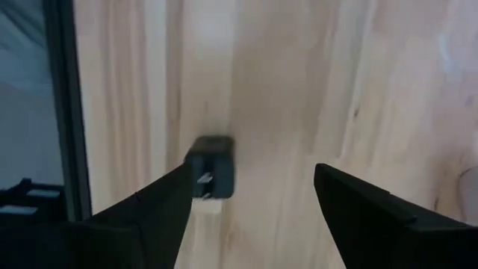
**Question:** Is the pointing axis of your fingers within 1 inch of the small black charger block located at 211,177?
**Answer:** No

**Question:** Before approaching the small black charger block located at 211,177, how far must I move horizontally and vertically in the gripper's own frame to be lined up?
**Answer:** Left 1.0 inches and down 0.9 inches

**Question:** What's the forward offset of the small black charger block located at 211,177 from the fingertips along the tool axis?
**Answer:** 1.4 inches

